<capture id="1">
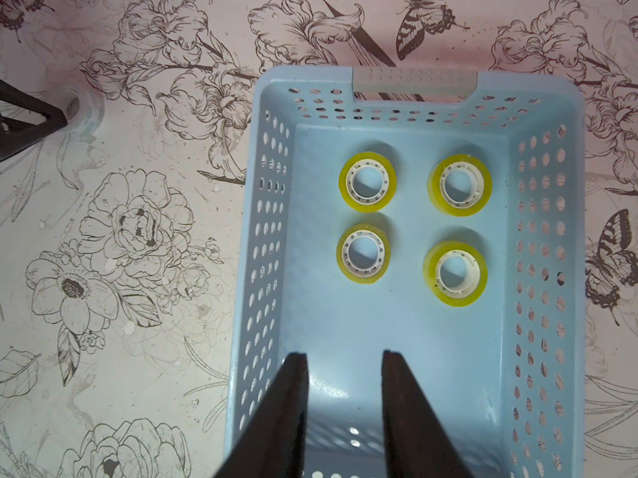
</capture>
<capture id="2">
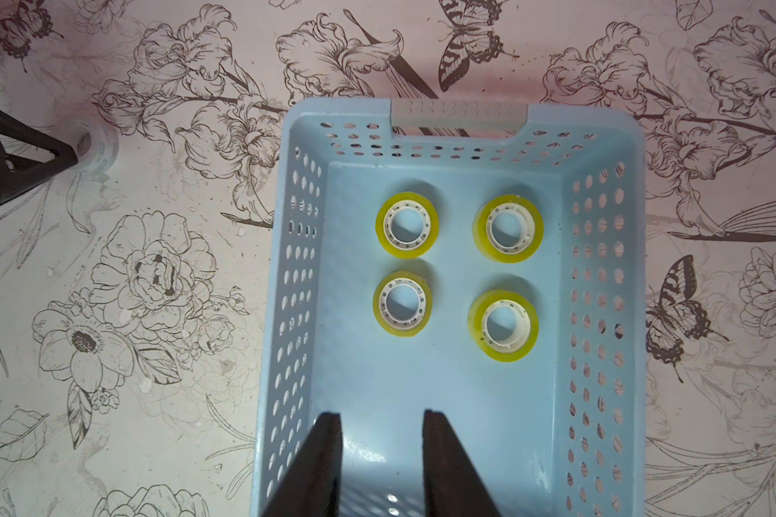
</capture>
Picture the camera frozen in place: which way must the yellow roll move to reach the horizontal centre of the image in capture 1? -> left
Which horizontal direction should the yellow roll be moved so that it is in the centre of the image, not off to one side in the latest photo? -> left
